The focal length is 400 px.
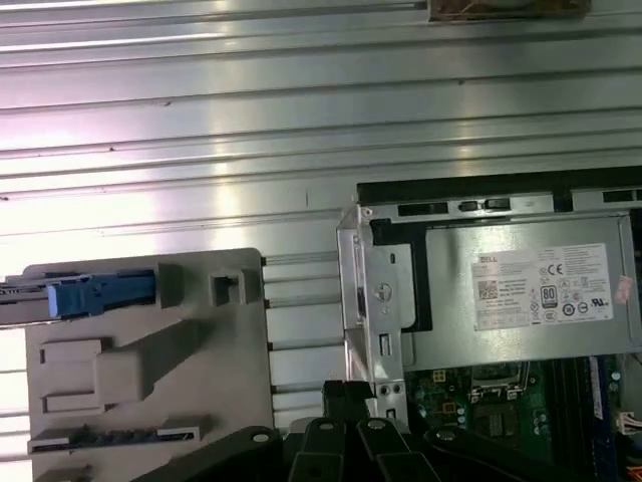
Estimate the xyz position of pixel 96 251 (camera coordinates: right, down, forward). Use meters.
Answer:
(-0.208, 0.006, 0.371)

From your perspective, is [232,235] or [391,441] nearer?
[391,441]

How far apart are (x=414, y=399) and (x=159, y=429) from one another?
0.222 meters

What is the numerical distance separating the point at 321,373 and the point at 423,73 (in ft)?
0.994

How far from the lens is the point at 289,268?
0.374m

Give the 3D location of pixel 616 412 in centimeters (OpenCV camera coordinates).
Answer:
(25.9, 14.5, 34.3)

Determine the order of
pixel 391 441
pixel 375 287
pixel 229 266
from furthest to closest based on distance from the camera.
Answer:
pixel 229 266 > pixel 375 287 > pixel 391 441

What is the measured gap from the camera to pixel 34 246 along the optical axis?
371 mm

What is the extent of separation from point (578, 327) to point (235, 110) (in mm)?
327

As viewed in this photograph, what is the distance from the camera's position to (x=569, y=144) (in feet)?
1.273

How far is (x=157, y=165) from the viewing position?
1.238 feet

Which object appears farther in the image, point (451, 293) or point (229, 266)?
point (229, 266)

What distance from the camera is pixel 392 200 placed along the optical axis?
20.8 centimetres

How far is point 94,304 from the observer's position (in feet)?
0.776

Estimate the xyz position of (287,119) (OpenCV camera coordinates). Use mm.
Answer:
(-30, -120, 381)

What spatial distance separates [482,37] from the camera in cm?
39.0

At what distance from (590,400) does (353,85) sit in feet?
1.170

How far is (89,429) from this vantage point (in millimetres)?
354

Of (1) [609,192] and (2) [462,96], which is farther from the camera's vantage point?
(2) [462,96]

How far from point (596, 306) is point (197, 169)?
1.084ft

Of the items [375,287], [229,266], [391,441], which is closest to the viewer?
[391,441]

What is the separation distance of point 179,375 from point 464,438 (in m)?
0.307

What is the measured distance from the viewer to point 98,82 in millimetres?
380
